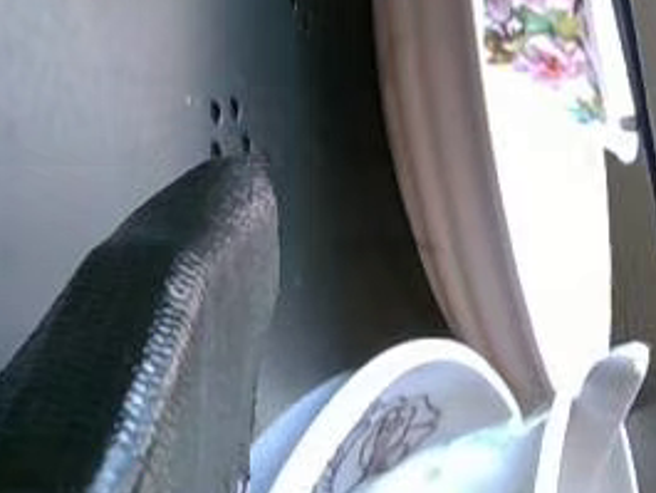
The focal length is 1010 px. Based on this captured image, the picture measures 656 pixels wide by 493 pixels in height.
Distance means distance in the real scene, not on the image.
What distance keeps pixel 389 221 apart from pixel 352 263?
33 mm

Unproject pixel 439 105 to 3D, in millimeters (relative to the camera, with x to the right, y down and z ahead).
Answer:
(27, -34, 243)

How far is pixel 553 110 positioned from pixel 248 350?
23.1 centimetres

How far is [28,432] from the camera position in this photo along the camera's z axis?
0.06 m

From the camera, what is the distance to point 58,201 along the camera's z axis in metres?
0.15

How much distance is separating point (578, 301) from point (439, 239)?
144 mm

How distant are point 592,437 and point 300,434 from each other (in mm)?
58

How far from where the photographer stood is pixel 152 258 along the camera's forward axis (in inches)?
3.10

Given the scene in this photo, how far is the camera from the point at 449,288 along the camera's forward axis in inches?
10.56

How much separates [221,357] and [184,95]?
111 mm

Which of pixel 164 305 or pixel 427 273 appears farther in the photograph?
pixel 427 273

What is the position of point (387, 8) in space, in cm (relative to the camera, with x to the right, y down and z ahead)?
(1.5, -6.1, 25.3)

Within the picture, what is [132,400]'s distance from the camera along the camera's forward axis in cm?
6.5

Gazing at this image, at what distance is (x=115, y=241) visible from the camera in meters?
0.09

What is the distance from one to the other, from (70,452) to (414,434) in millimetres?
147

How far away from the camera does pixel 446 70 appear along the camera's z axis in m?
0.24

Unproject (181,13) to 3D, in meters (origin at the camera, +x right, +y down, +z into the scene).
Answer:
(-0.027, -0.043, 0.185)

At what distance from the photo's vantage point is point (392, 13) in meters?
0.25

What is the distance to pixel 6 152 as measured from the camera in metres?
0.14
